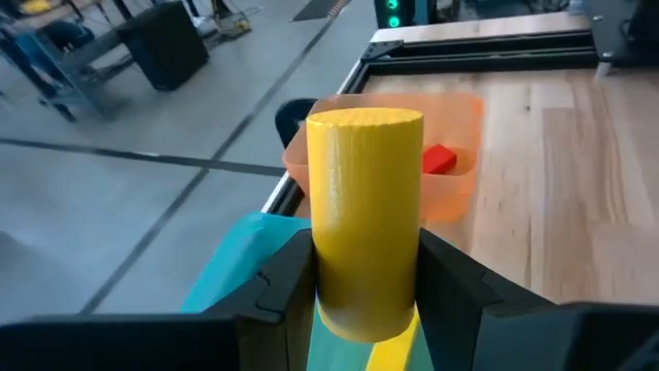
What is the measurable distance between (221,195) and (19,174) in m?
1.954

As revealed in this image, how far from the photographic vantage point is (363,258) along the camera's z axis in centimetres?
8.6

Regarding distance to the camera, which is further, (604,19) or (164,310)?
(164,310)

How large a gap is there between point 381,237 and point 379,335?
30mm

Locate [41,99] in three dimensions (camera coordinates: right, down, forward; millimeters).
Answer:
(-2906, -892, 3303)

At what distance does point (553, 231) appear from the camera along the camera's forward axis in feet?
0.925

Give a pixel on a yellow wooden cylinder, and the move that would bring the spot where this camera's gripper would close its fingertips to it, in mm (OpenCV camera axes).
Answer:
[366,210], offset (-2, -14, -28)

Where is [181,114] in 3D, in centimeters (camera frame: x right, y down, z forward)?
(-116.1, -56.9, 256.7)

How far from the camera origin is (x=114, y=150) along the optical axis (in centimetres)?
242.1

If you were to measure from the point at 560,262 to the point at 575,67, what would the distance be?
0.306 metres

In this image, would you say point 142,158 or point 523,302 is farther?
point 142,158

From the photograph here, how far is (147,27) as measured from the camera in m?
2.645

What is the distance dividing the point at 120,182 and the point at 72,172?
570mm

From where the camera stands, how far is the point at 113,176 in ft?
7.133

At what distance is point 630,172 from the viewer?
0.304m

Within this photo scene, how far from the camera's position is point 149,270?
59.68 inches

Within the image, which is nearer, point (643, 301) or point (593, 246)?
point (643, 301)

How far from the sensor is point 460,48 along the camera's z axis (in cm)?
52.0
